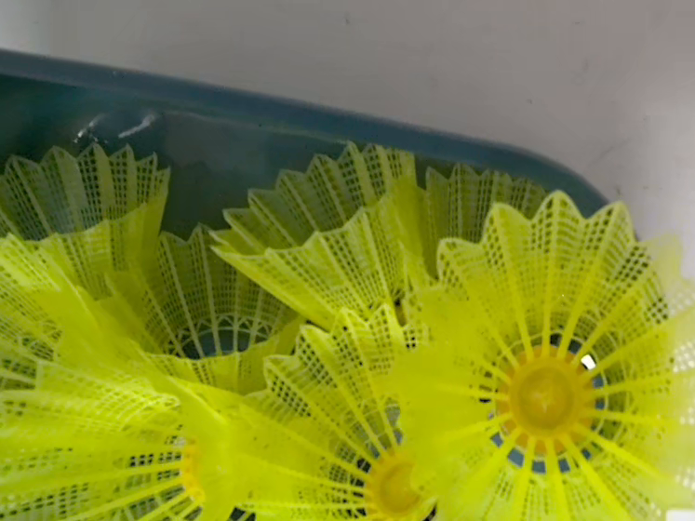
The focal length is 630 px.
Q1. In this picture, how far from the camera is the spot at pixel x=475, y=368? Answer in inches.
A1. 5.6

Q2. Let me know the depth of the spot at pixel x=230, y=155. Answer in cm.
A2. 24.5

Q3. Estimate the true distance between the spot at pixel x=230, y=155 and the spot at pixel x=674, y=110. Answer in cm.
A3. 15.6

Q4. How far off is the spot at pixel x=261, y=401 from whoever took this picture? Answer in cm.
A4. 18.4

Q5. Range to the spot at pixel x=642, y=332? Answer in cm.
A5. 12.7

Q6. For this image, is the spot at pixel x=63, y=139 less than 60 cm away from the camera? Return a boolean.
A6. true

